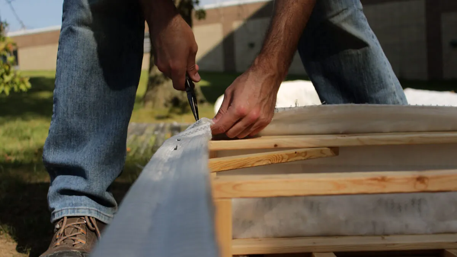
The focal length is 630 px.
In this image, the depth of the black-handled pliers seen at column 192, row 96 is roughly 119.7 centimeters.
